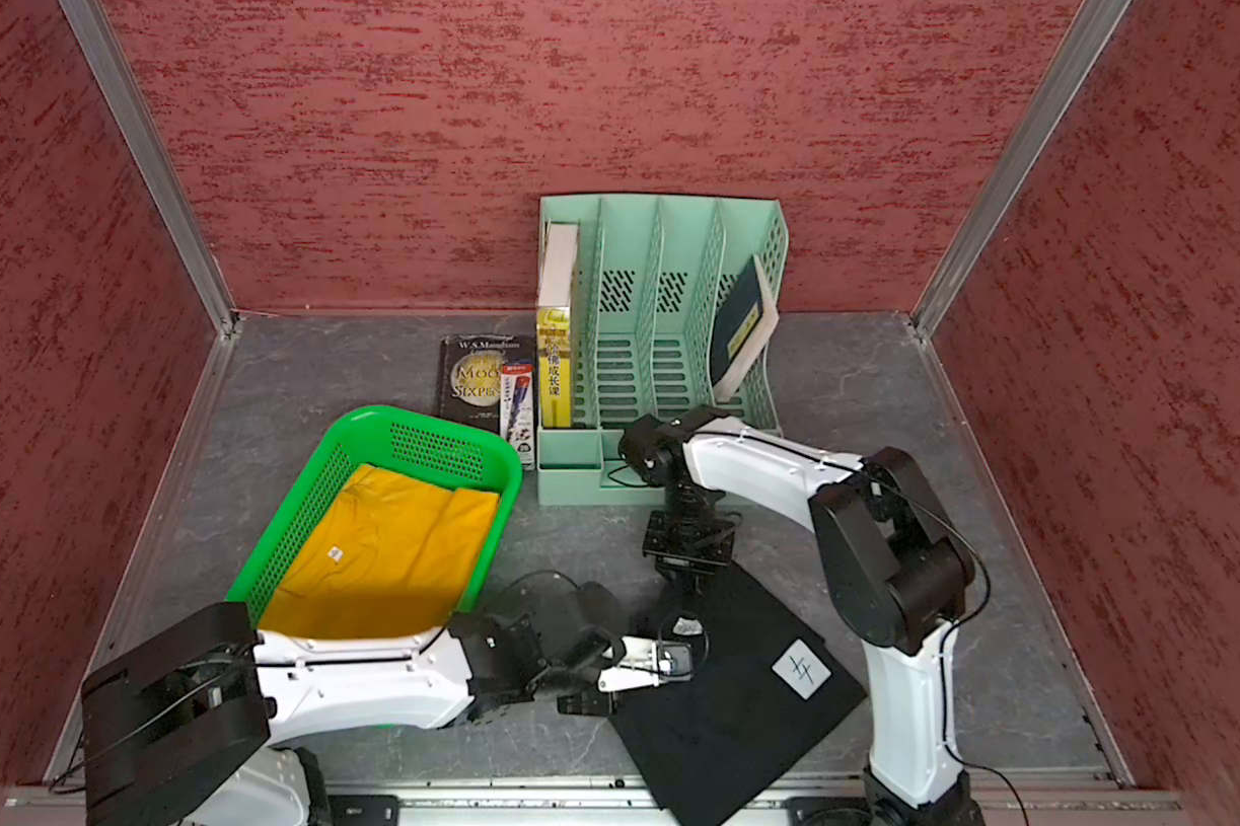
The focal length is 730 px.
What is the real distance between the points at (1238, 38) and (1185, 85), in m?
0.064
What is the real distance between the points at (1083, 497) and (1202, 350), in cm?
24.1
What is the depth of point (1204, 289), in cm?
75.2
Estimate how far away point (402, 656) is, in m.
0.544
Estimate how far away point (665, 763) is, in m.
0.790
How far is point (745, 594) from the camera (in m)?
0.913
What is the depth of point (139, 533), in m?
1.025
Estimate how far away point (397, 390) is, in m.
1.129
